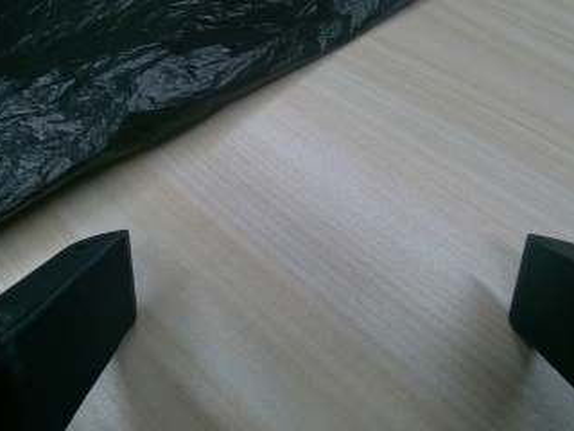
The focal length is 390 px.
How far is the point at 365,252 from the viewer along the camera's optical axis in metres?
0.114

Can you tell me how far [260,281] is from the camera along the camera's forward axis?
0.111 m

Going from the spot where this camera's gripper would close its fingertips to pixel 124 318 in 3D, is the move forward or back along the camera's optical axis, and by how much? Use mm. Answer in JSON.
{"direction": "back", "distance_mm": 31}

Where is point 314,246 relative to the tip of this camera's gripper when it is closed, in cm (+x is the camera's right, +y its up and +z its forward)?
(0.1, -0.3, 0.3)

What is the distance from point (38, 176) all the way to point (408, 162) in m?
0.113

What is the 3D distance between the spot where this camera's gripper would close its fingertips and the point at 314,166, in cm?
2.7

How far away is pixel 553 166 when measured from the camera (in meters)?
0.126

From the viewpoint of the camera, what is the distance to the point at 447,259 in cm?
11.3

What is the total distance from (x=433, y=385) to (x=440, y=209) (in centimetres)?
5.0

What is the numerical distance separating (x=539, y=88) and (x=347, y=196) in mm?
84

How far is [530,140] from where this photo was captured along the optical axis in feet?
0.426

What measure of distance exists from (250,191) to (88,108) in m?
0.057

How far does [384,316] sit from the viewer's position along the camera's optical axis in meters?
0.106

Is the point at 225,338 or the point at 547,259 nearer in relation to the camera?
the point at 547,259

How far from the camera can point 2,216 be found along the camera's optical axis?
109 millimetres

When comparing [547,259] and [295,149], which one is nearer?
[547,259]

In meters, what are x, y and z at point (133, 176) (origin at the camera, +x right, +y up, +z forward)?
(-0.050, 0.013, 0.127)

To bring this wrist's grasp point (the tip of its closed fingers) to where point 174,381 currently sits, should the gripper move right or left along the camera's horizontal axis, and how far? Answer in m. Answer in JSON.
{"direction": "left", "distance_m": 0.037}

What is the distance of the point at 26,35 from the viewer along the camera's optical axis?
0.456 ft

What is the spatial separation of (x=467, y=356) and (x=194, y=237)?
0.269 ft

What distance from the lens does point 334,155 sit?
12.9 centimetres

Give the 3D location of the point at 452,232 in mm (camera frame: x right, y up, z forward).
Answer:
(49, -5, 116)

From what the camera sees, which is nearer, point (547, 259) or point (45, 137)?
point (547, 259)

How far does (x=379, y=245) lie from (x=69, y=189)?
9.9 centimetres

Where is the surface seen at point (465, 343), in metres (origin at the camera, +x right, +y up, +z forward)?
(0.047, -0.034, 0.103)
